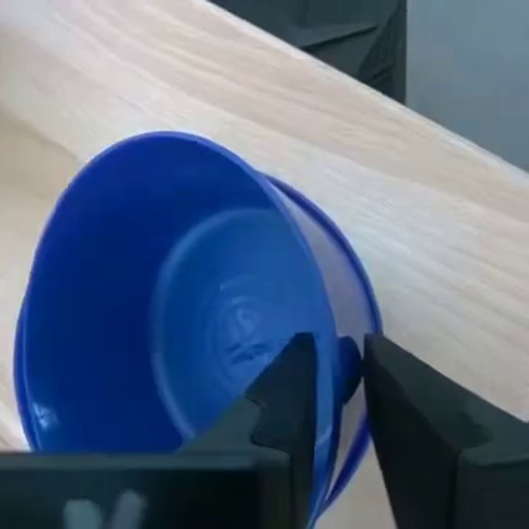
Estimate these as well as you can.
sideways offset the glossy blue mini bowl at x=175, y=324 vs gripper left: 4.8 centimetres
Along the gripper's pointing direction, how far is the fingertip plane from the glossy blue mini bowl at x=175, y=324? 4.2 centimetres
